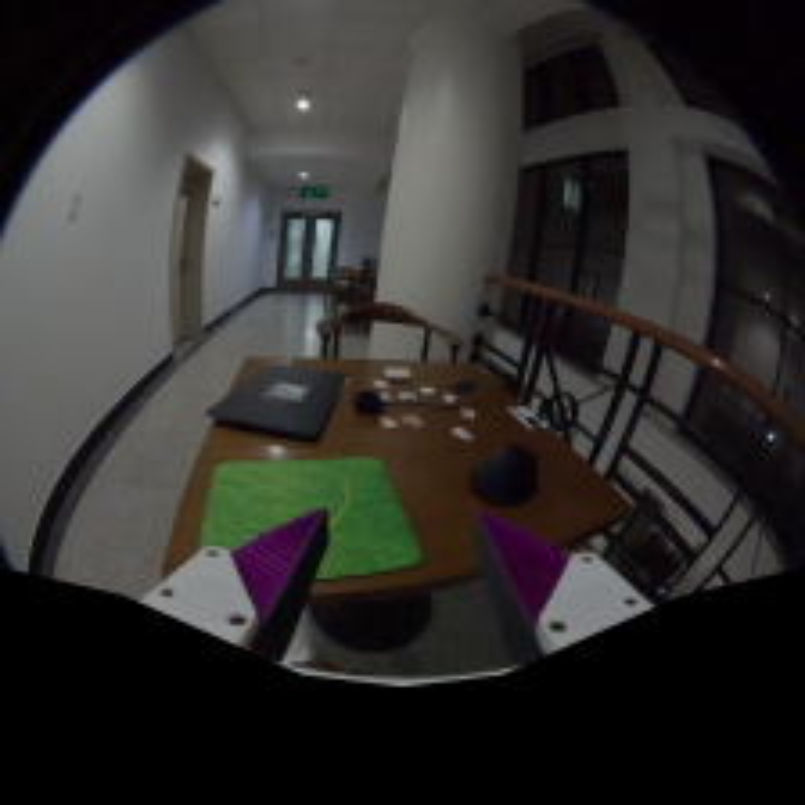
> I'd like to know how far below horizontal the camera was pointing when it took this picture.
26°.
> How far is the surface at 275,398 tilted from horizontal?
1°.
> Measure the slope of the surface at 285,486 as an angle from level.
1°.
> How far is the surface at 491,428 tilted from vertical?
90°.
